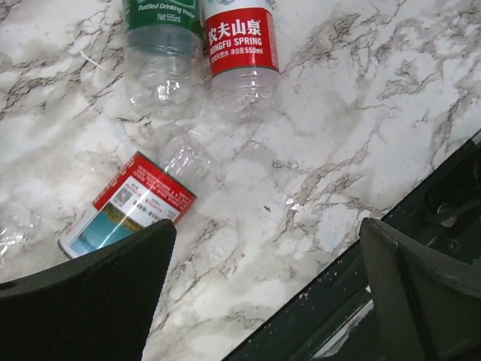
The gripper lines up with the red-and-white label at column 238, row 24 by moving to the left.
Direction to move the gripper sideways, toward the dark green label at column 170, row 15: left.
